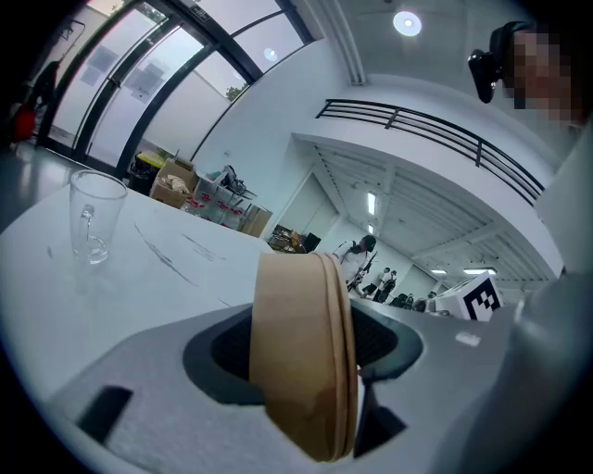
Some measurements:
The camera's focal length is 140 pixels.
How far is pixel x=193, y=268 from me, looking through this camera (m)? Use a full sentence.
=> Along the camera's viewing axis, pixel x=193, y=268 is 0.226m out.
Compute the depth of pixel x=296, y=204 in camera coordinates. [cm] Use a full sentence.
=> The camera sees pixel x=296, y=204 at a depth of 393.5cm.
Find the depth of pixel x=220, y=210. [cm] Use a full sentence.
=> Looking through the camera, pixel x=220, y=210 is about 187.9cm away.
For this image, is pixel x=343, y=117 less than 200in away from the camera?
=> yes
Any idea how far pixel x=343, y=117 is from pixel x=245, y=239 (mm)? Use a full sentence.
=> Pixel x=343, y=117 and pixel x=245, y=239 sit about 3126mm from each other.
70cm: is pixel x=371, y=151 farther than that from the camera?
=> yes
